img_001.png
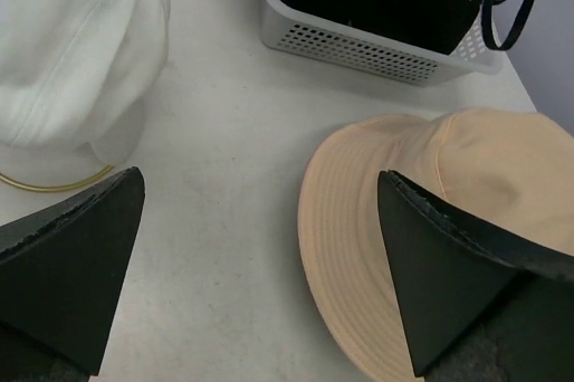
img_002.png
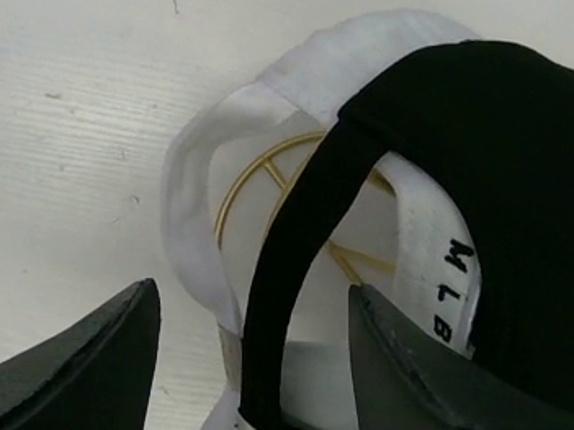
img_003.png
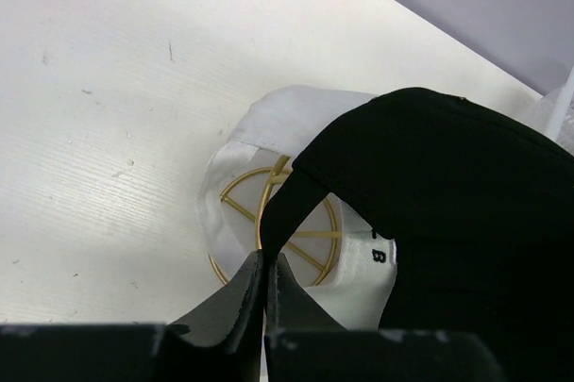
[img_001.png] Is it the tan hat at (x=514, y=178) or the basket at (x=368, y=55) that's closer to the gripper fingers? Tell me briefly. Nearer: the tan hat
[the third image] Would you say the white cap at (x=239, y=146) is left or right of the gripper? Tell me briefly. Left, I think.
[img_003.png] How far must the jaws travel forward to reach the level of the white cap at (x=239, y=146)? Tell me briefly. Approx. 2.4 inches.
